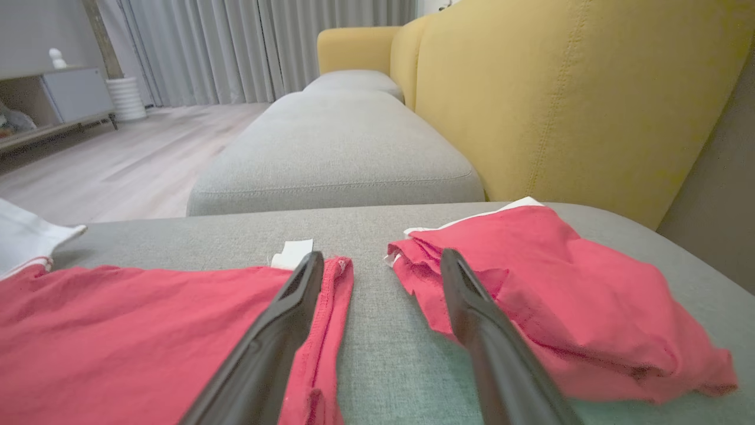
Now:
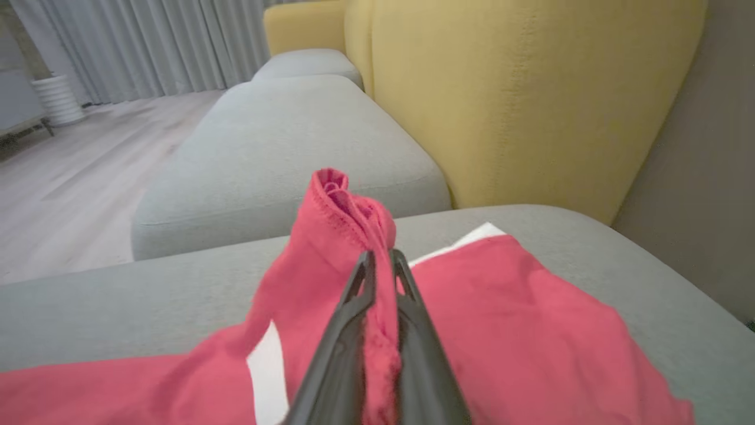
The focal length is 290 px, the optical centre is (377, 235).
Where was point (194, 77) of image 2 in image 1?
[248, 89]
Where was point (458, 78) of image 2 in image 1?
[502, 85]
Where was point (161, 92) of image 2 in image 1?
[217, 100]
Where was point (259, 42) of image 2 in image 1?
[310, 64]
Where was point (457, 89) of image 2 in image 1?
[501, 96]
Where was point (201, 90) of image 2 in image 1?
[252, 102]
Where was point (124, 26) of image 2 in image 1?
[191, 39]
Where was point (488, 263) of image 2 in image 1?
[528, 225]
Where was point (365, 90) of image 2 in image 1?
[407, 104]
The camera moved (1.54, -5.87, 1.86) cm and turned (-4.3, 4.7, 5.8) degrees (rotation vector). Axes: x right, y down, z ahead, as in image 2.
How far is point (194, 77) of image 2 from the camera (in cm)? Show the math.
Same point in image 1: (248, 89)
Lens distortion: small
With the camera's turn undone = (248, 89) rotated by (4.3, -4.7, -5.8) degrees = (195, 70)
Parallax in y = 70 - 77 = -7 px, too small to triangulate
Estimated depth ~ 294.3 cm
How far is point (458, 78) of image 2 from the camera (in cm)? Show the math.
Same point in image 1: (502, 85)
Lens distortion: small
With the camera's turn undone = (502, 85) rotated by (4.3, -4.7, -5.8) degrees = (463, 50)
Parallax in y = 50 - 78 = -28 px
Pixels from centre = 50 - 235 = -185 px
Depth = (focal length * move down - pixels from centre * move ahead) / parallax = (290 * (-5.87) - (-185) * 1.86) / (-28) = (-1702.3 - (-344.1)) / (-28) = -1358.2 / (-28) = 48.5 cm
